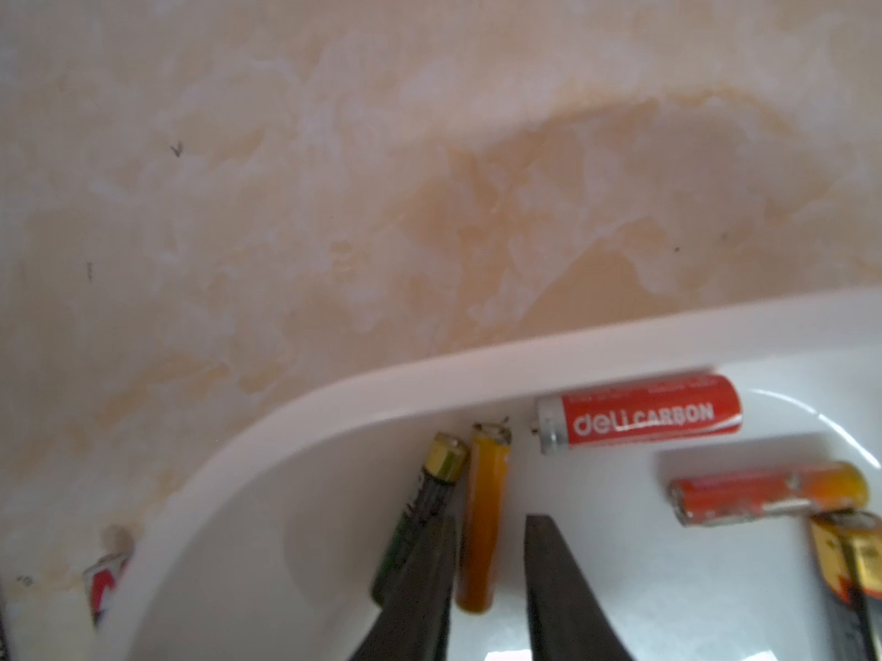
The TCP must translate sideways to align with the black-gold battery at (865, 600), by 89 millimetres to the right.
The red battery at (663, 409) sits 54 millimetres from the gripper's fingertips.
For the fingertips to be even with the black-green battery at (450, 450), the arm must advance 14 millimetres.
The lateral move that lines the hand up with the black-green battery at (450, 450) is 10 millimetres to the left.
For the TCP to aim directly at the orange-red battery at (721, 499), the required in-plane correction is 59 millimetres to the right and 9 millimetres up.
